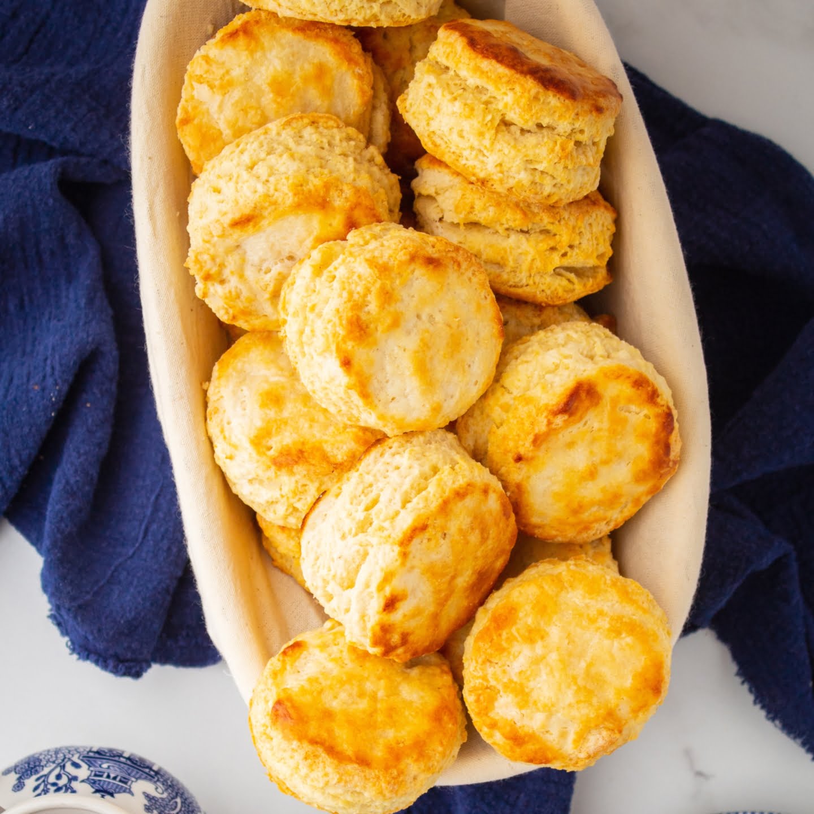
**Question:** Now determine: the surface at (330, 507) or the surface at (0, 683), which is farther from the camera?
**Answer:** the surface at (0, 683)

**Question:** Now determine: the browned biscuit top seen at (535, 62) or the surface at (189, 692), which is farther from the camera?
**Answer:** the surface at (189, 692)

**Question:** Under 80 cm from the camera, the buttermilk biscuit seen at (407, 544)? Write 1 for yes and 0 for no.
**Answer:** 1

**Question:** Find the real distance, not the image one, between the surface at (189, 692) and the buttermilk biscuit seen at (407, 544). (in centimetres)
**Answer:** roughly 17.7 cm

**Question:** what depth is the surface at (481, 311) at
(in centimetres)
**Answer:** roughly 38.3 cm

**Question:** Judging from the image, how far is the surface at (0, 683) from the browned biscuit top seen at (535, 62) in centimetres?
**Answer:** roughly 30.5 cm

